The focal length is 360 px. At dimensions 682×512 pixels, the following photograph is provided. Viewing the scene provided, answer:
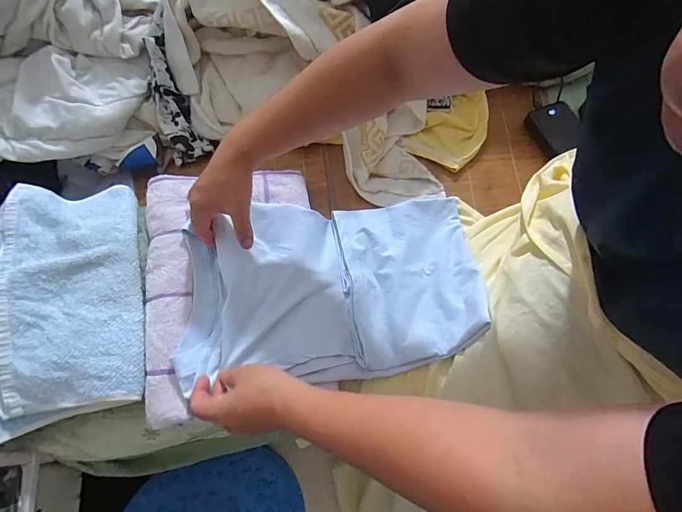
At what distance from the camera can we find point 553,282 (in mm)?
395

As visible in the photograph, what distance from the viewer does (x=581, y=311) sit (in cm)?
38.1

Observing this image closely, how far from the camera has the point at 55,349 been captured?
1.379ft

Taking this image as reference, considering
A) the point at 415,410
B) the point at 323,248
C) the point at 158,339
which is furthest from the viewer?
the point at 323,248

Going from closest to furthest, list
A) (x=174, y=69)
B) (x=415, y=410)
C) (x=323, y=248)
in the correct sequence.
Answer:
1. (x=415, y=410)
2. (x=323, y=248)
3. (x=174, y=69)

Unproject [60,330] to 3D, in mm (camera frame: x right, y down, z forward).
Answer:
(-339, 90, 431)

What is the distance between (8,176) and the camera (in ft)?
1.732

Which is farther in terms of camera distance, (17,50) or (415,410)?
(17,50)

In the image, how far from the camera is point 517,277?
16.54 inches

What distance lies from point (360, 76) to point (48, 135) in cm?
48.9

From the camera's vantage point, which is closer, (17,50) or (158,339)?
(158,339)

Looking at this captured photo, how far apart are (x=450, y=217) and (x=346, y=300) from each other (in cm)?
21.5

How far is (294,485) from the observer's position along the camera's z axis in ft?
2.666

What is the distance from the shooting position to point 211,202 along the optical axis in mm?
418

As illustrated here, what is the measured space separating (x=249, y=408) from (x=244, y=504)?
563mm

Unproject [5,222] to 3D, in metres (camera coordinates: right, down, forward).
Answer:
(-0.447, -0.045, 0.475)

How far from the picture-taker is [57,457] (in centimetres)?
47.4

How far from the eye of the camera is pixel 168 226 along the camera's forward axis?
0.495 metres

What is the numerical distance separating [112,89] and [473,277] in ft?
2.041

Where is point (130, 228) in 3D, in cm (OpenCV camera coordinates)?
(-29.4, -3.8, 49.6)

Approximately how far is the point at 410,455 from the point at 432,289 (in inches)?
11.13

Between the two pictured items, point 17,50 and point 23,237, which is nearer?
point 23,237

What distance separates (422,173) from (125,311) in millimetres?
480
